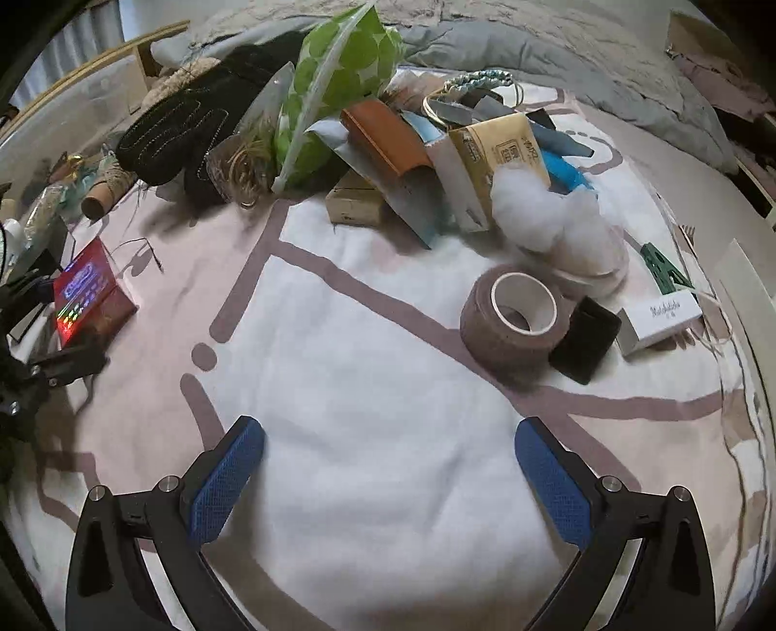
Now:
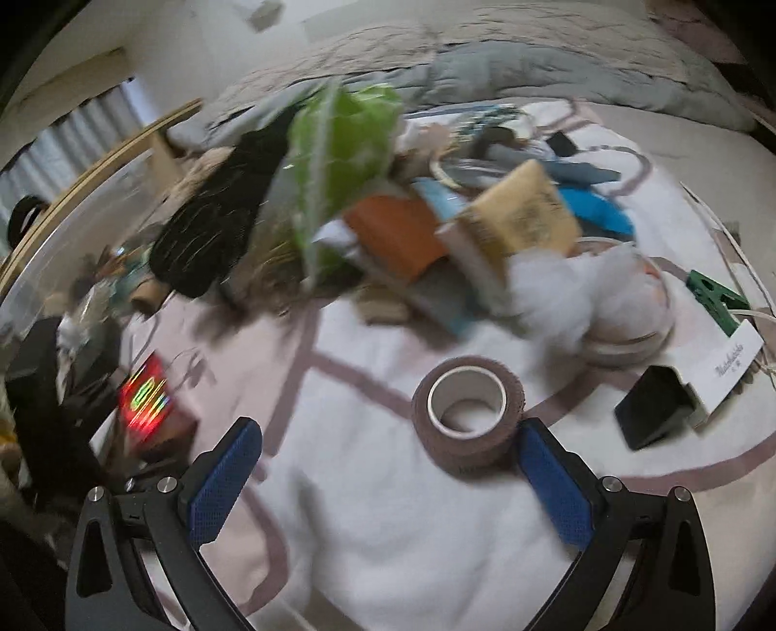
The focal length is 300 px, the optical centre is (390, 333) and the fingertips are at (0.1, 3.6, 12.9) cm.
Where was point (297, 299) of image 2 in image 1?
[264, 197]
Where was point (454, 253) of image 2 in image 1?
[439, 165]
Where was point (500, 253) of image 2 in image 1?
[482, 172]
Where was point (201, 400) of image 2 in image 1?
[142, 287]
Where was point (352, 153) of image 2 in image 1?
[360, 66]
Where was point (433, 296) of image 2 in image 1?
[409, 203]
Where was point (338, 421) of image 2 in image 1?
[300, 304]
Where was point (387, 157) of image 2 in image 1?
[384, 84]
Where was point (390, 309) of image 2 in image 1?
[362, 210]
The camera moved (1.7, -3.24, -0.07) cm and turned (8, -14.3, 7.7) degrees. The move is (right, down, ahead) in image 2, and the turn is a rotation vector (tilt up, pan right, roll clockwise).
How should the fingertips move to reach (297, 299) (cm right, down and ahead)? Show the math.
In image 1: (264, 197)
Lens distortion: too large to triangulate
Depth ≈ 20.0 cm
Right of the camera ≈ -6.5 cm
Down from the camera ≈ -2.3 cm
From the fingertips = (right, down, depth) - fingertips = (-6.5, -2.3, 20.0) - (0.1, 3.6, 12.9) = (-6.6, -5.9, 7.1) cm
Is that point where the fingertips would close? no
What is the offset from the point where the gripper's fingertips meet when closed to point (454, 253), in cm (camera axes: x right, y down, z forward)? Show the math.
In image 1: (439, 165)
Lens distortion: too large to triangulate
Depth ≈ 12.7 cm
Right of the camera = (x - centre x) · depth / focal length = (454 - 390) · 12.7 / 300 = 2.7 cm
Down from the camera = (y - centre y) · depth / focal length = (253 - 333) · 12.7 / 300 = -3.4 cm
From the fingertips = (right, down, depth) - fingertips = (2.7, -3.4, 12.7) - (0.1, 3.6, 12.9) = (2.6, -7.0, -0.2) cm
Is that point where the fingertips would close? no
